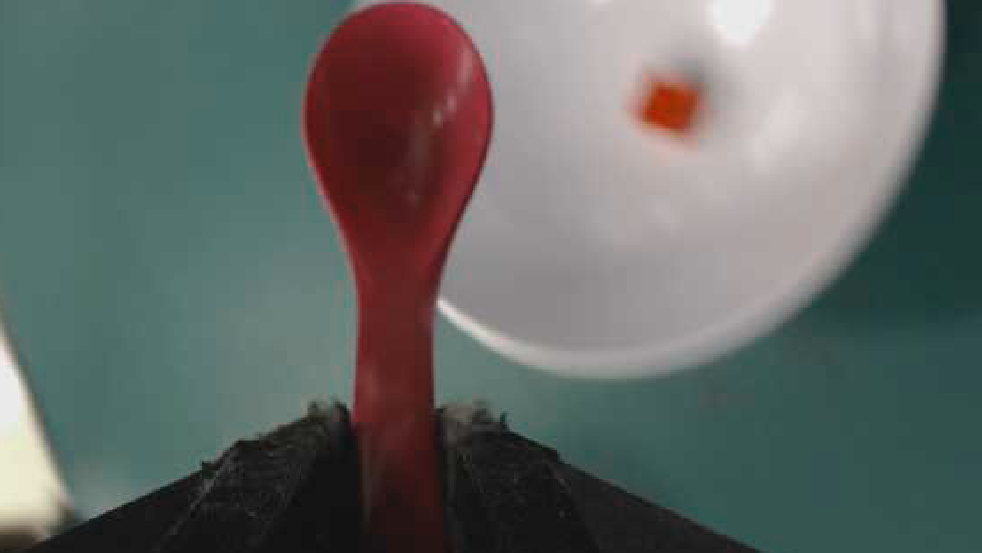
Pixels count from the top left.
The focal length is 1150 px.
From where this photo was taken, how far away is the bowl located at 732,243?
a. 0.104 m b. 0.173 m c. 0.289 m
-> c
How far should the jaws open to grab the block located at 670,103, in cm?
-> 1.5 cm.
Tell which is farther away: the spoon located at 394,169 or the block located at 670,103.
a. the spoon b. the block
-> b
